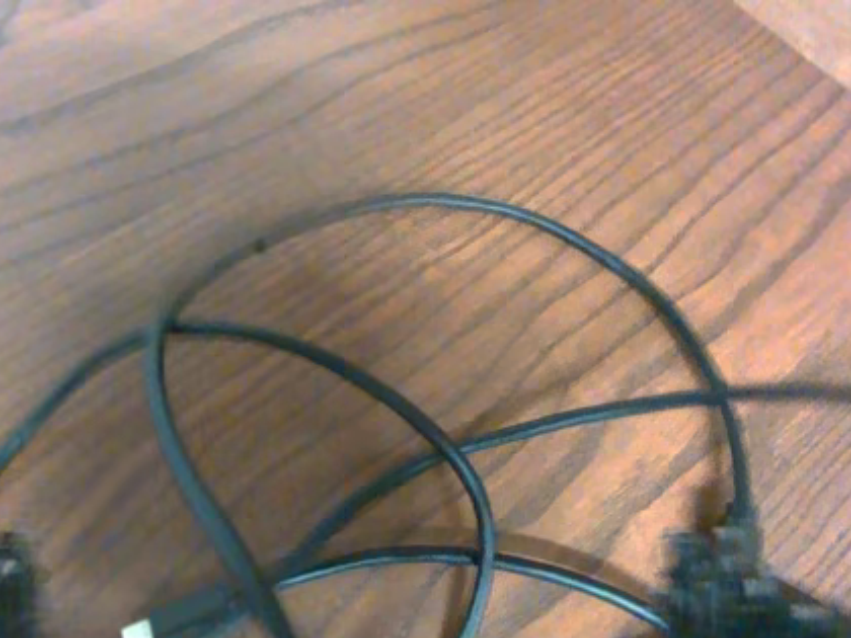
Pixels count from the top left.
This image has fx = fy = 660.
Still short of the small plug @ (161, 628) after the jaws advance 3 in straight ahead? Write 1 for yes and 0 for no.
0
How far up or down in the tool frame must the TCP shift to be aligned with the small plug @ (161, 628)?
down: 0.065 m
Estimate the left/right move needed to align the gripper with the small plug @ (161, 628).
left: 0.047 m
